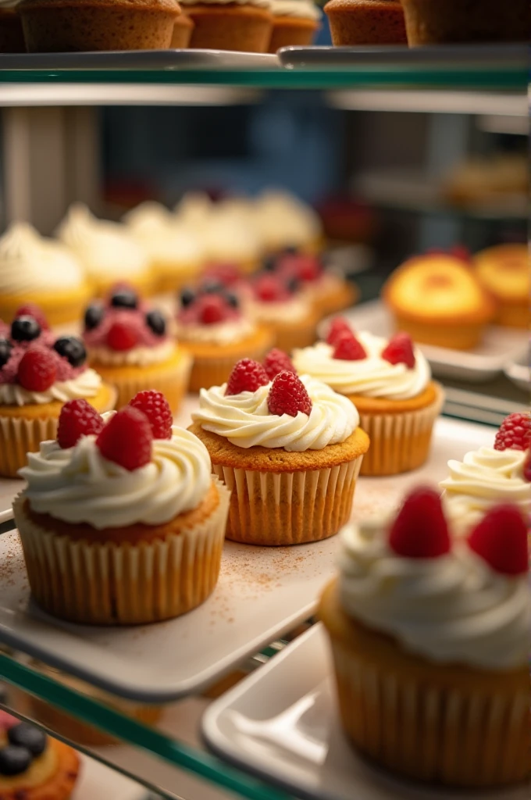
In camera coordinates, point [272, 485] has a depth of 543 mm.
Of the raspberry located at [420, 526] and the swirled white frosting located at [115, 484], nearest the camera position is the raspberry.
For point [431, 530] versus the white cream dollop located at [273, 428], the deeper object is the white cream dollop located at [273, 428].
